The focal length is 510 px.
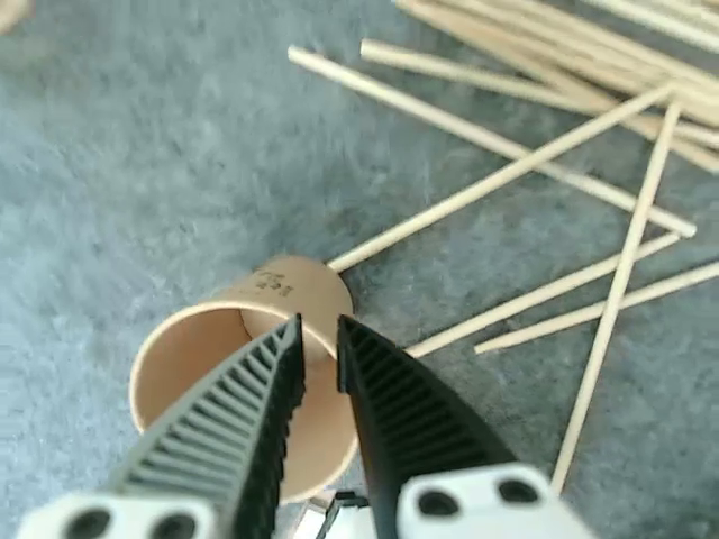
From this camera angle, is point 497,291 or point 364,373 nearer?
point 364,373

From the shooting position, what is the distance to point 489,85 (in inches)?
8.21

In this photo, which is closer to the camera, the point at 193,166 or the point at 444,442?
the point at 444,442

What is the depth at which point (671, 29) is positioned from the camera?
0.20m

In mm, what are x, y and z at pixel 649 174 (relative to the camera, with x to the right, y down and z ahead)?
(124, -37, 212)

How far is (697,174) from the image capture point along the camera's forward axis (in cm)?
21.4

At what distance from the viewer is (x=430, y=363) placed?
0.24 meters

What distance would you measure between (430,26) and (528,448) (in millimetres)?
201

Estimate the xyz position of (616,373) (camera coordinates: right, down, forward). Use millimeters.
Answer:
(126, 51, 243)

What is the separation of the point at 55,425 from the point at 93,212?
0.11 m

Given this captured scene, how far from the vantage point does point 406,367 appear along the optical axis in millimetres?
111

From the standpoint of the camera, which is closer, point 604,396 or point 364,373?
point 364,373

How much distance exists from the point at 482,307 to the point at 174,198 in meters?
0.15

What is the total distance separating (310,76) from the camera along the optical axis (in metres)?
0.21

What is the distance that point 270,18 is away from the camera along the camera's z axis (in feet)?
0.69

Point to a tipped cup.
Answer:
(203, 359)

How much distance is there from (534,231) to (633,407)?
10.4cm

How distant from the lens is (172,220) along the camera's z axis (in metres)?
0.24
